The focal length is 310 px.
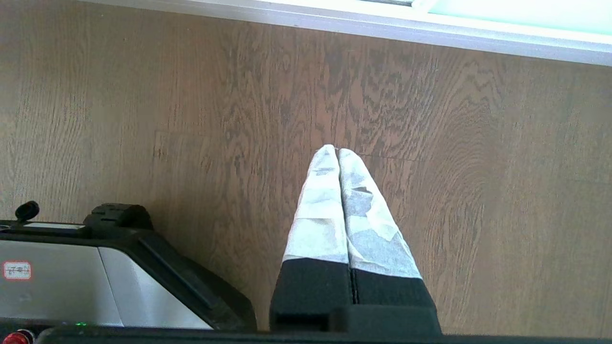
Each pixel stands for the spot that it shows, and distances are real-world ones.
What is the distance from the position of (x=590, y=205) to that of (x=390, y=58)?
48.0 centimetres

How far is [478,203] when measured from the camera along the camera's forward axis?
590mm

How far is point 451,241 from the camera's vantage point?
1.955 feet

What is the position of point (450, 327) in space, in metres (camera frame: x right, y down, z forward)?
(0.283, 0.309, 0.611)

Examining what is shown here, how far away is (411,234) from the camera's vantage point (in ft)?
1.95

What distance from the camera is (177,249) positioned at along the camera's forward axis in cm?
59.7

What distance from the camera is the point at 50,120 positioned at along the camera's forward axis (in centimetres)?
57.7

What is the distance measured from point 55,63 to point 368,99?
0.59 m

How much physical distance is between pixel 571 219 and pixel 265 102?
24.76 inches

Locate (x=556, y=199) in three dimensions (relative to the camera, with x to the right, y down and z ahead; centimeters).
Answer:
(47.8, 5.3, 58.9)

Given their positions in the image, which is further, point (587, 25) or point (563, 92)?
point (563, 92)

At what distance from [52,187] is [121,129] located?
0.583ft

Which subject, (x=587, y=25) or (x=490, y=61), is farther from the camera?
(x=490, y=61)

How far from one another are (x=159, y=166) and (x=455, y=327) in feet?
2.17

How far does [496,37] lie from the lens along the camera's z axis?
51.1 centimetres

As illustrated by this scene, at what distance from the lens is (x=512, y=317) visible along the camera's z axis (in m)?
0.61

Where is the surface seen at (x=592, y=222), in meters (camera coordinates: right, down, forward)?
(0.551, 0.097, 0.593)

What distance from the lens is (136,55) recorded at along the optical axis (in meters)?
0.57

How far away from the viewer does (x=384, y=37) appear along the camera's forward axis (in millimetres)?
561

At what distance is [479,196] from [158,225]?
620mm
